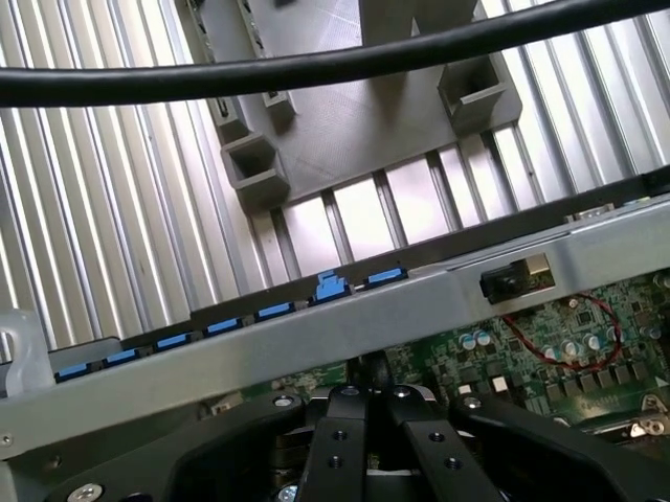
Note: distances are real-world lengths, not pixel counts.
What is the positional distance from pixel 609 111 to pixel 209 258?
29.9 centimetres

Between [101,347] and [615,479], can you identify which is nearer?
[615,479]

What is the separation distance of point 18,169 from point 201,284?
18.1 centimetres

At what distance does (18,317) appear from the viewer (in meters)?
0.17

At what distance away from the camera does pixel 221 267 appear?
0.992 ft

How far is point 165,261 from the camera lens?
30.8 cm

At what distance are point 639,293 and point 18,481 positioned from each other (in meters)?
0.32

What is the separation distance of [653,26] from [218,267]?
1.128 feet

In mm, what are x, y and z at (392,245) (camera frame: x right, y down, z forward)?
(40, -7, 288)

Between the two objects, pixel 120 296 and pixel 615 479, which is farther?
pixel 120 296

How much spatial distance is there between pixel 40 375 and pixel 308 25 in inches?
10.71

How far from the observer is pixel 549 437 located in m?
0.09

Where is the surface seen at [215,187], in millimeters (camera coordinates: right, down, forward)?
(-89, -51, 306)

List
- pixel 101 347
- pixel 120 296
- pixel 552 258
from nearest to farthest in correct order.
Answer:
1. pixel 552 258
2. pixel 101 347
3. pixel 120 296

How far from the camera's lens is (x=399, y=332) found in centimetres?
11.8

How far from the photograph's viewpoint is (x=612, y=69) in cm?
27.9

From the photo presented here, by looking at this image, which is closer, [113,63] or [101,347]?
[101,347]

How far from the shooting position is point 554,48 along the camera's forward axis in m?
0.28

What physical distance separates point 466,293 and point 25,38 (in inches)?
15.91

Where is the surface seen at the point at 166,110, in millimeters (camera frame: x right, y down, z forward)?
(-128, -111, 312)

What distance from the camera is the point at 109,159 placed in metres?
0.32

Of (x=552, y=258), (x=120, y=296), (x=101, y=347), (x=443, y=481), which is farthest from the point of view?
(x=120, y=296)

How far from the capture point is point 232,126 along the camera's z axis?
282 mm
